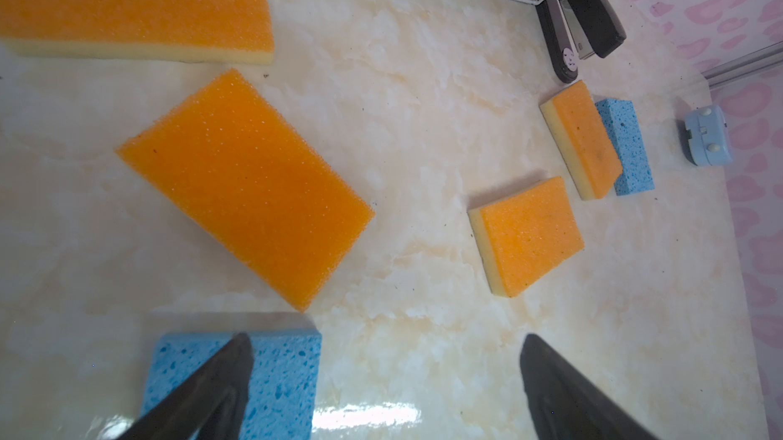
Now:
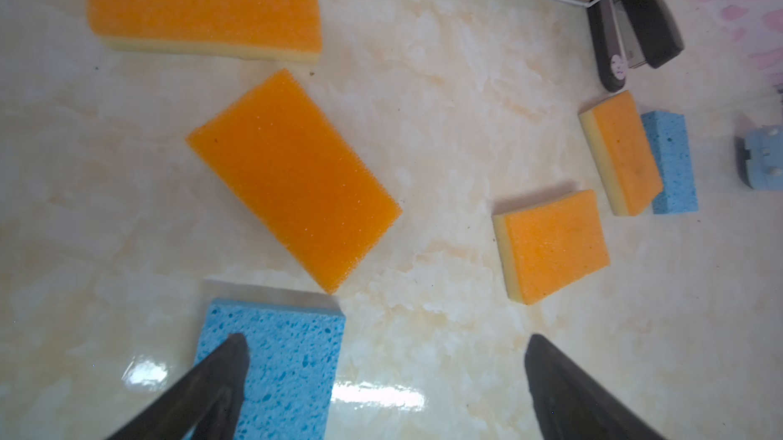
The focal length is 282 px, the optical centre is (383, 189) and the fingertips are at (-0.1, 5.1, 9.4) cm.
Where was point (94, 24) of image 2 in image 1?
out of view
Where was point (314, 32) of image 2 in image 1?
[264, 29]
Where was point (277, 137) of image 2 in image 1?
[228, 143]
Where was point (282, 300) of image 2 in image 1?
[247, 325]
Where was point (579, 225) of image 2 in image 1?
[551, 211]
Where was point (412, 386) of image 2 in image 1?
[401, 401]
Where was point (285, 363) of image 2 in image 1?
[254, 398]
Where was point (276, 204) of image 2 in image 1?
[232, 218]
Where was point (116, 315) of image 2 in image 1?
[37, 369]
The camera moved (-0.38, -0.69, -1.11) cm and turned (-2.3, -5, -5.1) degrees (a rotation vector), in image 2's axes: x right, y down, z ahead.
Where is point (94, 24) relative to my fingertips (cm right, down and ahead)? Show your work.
In image 1: out of view, so can't triangulate
Depth by eye ~ 13.7 cm
Right of the camera ~ -14.1 cm
Down from the camera ~ -7.6 cm
From the fingertips = (right, down, depth) - fingertips = (-14.1, -7.6, 13.7) - (-0.1, 5.1, 9.4) = (-14.0, -12.7, 4.3) cm
Between the fingers? no
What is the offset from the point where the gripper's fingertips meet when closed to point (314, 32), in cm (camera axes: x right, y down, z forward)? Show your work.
In image 1: (264, 29)
Lens distortion: small
Without the rotation = (264, 29) rotated by (2.3, 5, 5.1) degrees = (304, 10)
Parallax in y = 10 - 32 = -22 px
Pixels from centre = 10 - 189 = -179 px
Depth = (focal length * move down - pixels from centre * move ahead) / parallax = (282 * (-0.69) - (-179) * (-1.11)) / (-22) = (-194.58 - 198.69) / (-22) = -393.27 / (-22) = 17.9 cm
Right of the camera ~ -4.4 cm
Down from the camera ~ -9.4 cm
From the fingertips = (right, down, depth) - fingertips = (-4.4, -9.4, 17.9) - (-0.1, 5.1, 9.4) = (-4.3, -14.5, 8.5) cm
Between the fingers? no
